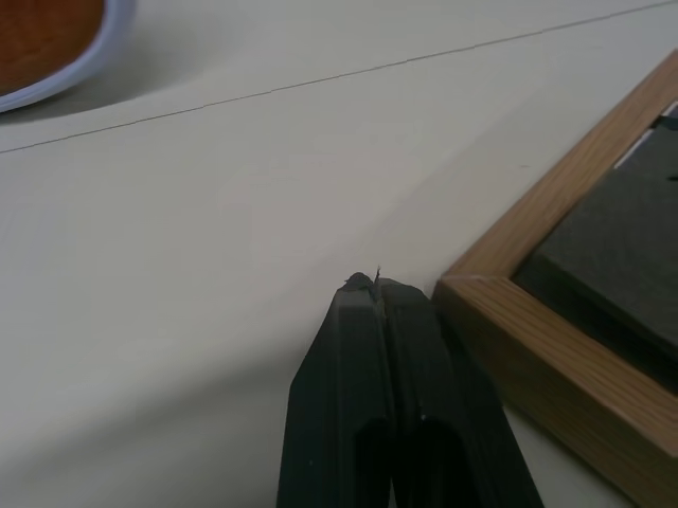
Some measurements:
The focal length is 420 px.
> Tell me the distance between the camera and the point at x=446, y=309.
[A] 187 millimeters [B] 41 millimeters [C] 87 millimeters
[C]
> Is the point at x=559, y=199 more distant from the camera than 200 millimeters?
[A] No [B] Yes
[A]
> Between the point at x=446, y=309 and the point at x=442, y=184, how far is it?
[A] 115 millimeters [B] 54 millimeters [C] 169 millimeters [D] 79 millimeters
[B]
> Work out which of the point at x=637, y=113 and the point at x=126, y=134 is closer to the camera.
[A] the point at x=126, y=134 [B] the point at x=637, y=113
[B]
